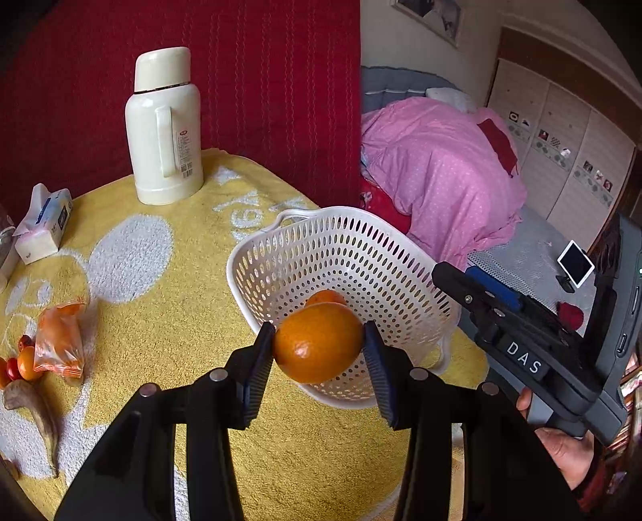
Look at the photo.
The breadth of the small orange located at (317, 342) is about 4.2 cm.
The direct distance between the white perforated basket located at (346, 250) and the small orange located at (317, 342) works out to 18.3 cm.
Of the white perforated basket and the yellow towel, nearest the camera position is the yellow towel.
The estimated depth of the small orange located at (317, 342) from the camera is 10.0 cm.
